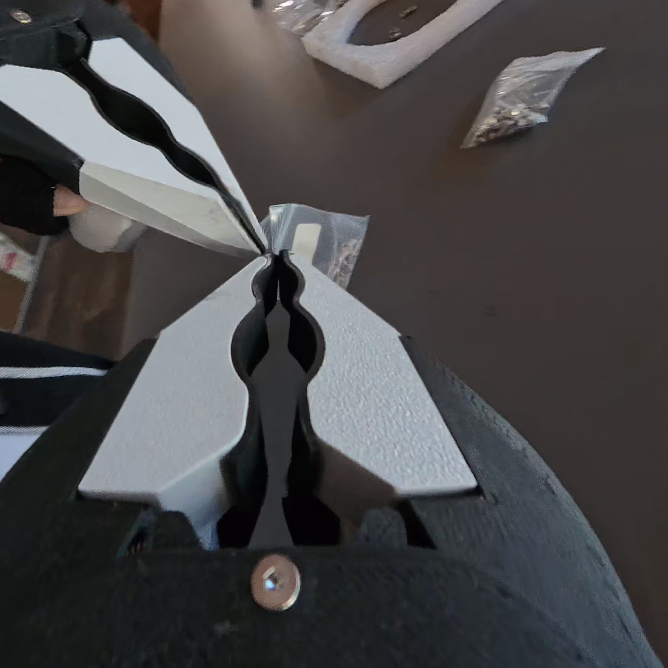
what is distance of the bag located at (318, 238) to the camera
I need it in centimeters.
It's about 14.9 cm away.
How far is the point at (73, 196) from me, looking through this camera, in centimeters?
It's roughly 13.2 cm from the lens.
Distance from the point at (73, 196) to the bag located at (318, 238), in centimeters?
Around 8.8 cm.
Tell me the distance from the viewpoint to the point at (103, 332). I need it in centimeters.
205.3 cm, roughly.
